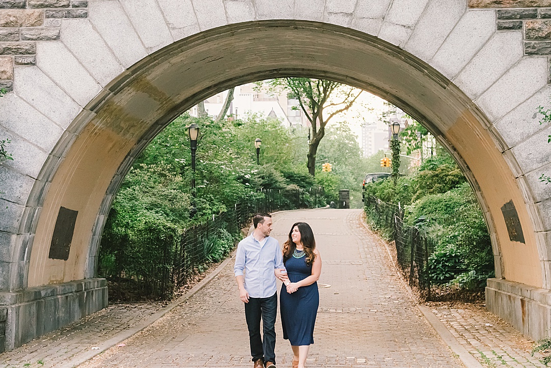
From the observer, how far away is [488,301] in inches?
429

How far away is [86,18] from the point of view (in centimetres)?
831

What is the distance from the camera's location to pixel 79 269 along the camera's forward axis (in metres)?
10.8

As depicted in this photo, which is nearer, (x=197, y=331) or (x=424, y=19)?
(x=424, y=19)

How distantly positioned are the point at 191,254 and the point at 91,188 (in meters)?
4.89

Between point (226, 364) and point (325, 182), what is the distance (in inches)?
1438

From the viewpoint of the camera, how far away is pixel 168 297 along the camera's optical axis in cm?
1269

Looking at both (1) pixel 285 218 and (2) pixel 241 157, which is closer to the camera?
(2) pixel 241 157

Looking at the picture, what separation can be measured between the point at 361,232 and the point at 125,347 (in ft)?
52.4

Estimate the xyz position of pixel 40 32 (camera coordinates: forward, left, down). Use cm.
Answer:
(838, 273, -177)

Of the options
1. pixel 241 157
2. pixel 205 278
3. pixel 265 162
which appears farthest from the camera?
pixel 265 162

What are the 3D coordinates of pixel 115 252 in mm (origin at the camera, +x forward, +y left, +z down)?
(12765, 2819, 1202)

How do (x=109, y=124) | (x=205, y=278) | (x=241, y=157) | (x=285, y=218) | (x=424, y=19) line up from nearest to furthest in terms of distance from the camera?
(x=424, y=19), (x=109, y=124), (x=205, y=278), (x=241, y=157), (x=285, y=218)

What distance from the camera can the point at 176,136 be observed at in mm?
18815

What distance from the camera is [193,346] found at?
8494mm

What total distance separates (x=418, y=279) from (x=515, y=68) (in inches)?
236

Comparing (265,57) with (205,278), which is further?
(205,278)

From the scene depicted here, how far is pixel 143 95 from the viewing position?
965cm

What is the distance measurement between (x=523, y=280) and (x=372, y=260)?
8.51 m

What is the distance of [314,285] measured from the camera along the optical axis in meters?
6.95

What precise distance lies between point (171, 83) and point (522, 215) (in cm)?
491

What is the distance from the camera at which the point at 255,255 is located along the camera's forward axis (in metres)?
6.90

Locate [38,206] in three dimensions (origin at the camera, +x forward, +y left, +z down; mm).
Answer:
(8601, 2808, 269)
